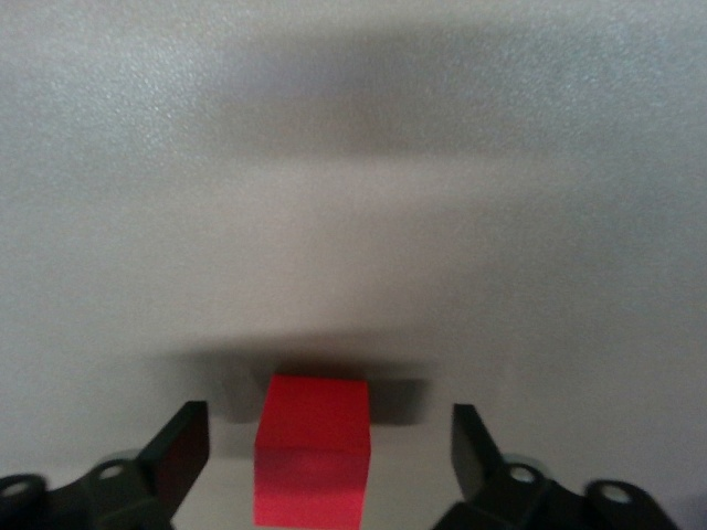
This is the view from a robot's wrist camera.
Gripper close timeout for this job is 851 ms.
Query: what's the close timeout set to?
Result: The gripper close timeout is 851 ms.
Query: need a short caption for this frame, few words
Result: Red block between black gripper fingers
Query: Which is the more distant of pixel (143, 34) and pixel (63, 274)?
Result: pixel (63, 274)
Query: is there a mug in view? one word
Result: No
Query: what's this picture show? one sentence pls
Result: A red block sits on a plain pale surface between two black gripper fingers, with soft shadows around it.
